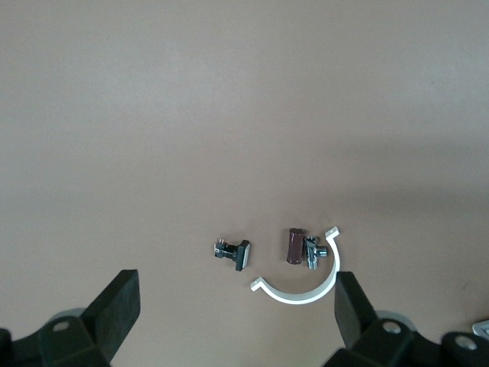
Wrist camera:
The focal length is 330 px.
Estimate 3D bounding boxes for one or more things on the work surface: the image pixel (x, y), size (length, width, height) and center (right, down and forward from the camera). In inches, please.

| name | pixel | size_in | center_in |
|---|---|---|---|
| black metal connector | [239, 254] | [2.6, 1.8, 1.2] | [-0.9, 5.2, 25.1] |

